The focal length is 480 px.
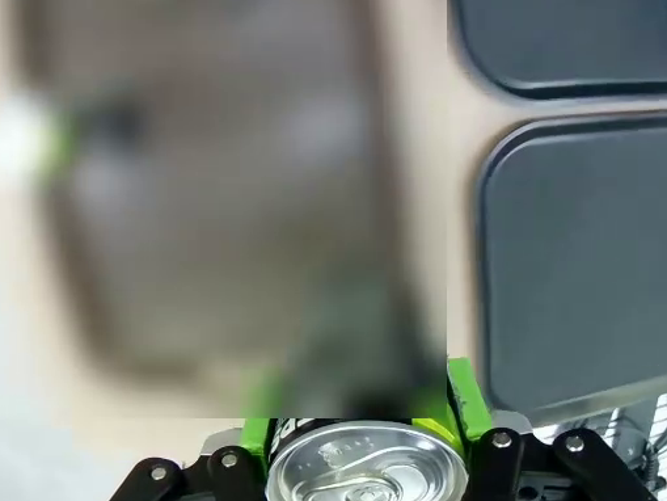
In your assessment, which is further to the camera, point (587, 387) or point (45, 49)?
point (587, 387)

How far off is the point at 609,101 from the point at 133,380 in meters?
0.470

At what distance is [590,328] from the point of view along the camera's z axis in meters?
0.365

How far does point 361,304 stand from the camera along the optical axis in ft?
1.202

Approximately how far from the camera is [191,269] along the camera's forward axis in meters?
0.364

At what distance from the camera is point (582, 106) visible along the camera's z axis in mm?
310

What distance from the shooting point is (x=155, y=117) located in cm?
32.8

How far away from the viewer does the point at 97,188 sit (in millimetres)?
347

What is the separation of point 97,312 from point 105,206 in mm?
99

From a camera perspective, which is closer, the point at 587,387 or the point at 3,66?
the point at 3,66

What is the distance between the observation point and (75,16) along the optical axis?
305 millimetres

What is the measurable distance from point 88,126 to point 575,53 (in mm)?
376

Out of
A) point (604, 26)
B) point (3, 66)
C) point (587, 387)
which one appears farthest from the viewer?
point (587, 387)

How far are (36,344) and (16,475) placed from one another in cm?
26.2

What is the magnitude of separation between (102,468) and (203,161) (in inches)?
14.62

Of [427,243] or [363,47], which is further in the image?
[427,243]

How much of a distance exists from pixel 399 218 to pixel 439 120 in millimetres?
77

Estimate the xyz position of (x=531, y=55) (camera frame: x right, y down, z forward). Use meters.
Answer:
(0.141, -0.140, 0.301)

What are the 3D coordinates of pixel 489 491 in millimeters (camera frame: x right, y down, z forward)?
(34, 53, 91)

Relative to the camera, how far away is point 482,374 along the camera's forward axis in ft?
1.245

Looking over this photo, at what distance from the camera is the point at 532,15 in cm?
29.2

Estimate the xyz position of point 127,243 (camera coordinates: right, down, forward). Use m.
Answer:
(-0.166, -0.006, 0.360)

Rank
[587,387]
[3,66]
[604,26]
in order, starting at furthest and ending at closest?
[587,387]
[3,66]
[604,26]
